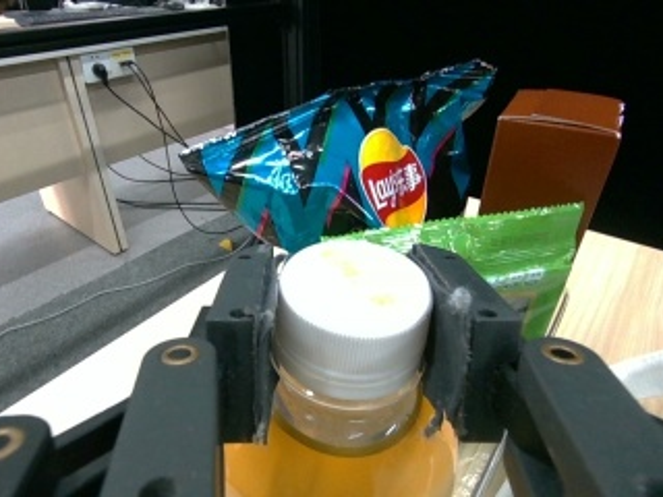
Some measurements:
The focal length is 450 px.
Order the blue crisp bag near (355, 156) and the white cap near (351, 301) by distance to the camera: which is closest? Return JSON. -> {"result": "white cap"}
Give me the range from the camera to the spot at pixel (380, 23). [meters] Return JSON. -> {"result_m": 1.178}
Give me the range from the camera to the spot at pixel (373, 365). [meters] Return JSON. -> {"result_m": 0.071}
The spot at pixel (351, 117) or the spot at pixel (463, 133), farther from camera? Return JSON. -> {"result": "spot at pixel (463, 133)"}
